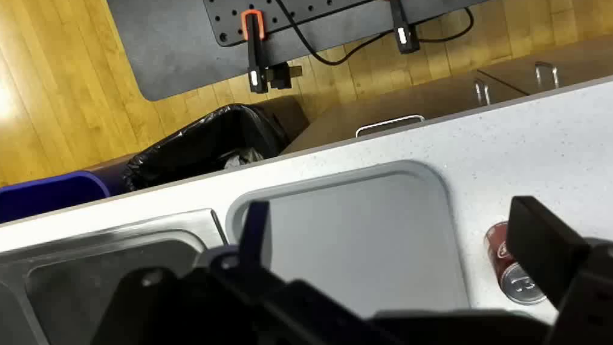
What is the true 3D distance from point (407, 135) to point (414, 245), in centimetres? Roughly 14.9 centimetres.
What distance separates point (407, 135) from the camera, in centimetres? About 55.4 centimetres from the camera.
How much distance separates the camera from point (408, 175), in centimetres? Depth: 56.5 centimetres.
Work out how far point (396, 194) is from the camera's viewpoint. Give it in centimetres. Around 57.7 centimetres.
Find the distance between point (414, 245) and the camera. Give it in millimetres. Roughly 591 millimetres.
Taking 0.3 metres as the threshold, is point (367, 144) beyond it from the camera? yes
